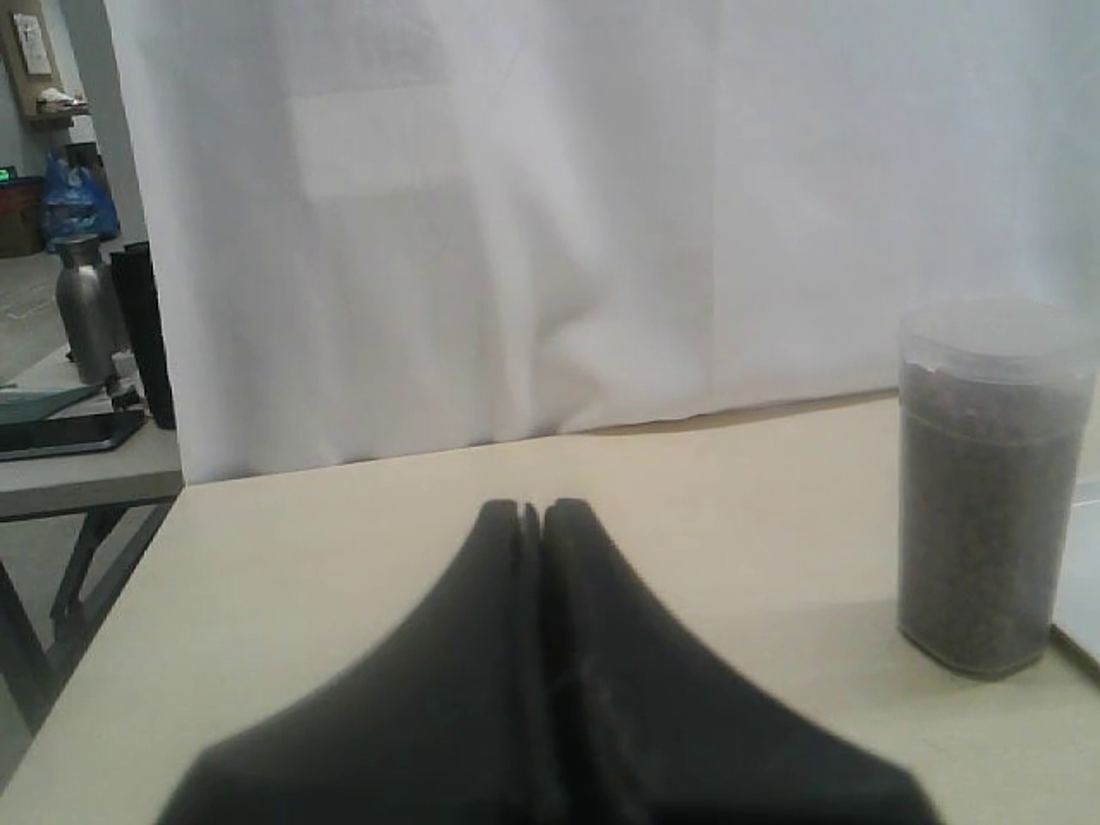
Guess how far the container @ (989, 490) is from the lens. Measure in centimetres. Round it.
Somewhere near 40 centimetres.

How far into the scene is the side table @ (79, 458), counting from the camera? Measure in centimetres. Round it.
It's about 88 centimetres away.

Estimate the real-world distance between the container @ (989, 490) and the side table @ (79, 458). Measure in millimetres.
836 millimetres

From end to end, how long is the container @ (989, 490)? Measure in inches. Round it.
Somewhere around 8 inches.

